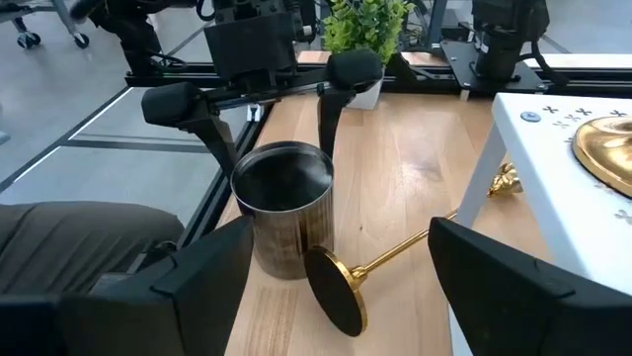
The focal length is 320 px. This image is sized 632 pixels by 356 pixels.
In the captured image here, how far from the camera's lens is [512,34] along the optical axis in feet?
1.446

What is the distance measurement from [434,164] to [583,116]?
21.2 centimetres

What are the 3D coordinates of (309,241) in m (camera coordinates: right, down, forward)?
(-0.003, 0.046, 0.229)

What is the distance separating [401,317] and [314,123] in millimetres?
276

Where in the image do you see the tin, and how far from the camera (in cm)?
(284, 214), 20.7 cm

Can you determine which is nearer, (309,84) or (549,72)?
(309,84)

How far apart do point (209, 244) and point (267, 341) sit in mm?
172

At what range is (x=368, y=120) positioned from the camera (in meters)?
0.433

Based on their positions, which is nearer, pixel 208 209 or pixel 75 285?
pixel 208 209

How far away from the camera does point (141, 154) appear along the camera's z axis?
1.712 m

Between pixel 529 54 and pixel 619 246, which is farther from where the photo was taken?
pixel 529 54

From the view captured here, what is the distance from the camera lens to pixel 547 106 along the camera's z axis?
0.158 m

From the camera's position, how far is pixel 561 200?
0.384ft

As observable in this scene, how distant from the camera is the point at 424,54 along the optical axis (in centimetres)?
56.5

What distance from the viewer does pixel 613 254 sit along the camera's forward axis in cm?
9.9

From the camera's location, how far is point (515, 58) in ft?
1.521

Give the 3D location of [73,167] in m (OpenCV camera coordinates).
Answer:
(-1.256, -0.052, 1.658)

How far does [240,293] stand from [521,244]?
271 mm
